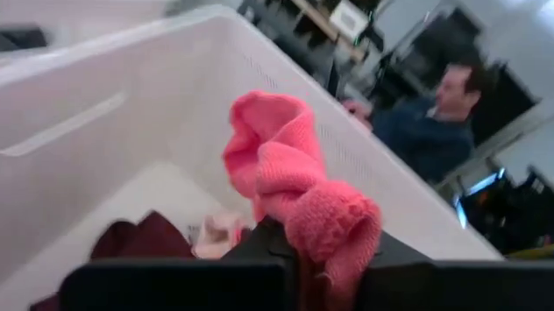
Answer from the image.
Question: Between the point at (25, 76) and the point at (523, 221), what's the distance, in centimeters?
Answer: About 238.6 centimeters.

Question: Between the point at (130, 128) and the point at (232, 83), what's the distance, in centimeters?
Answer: About 10.3 centimeters.

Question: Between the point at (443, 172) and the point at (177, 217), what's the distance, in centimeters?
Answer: About 128.2 centimeters.

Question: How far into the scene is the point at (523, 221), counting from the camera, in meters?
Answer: About 1.772 meters.

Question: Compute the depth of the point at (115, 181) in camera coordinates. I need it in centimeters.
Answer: About 29.5 centimeters.

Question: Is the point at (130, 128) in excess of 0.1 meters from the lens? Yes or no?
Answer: Yes.

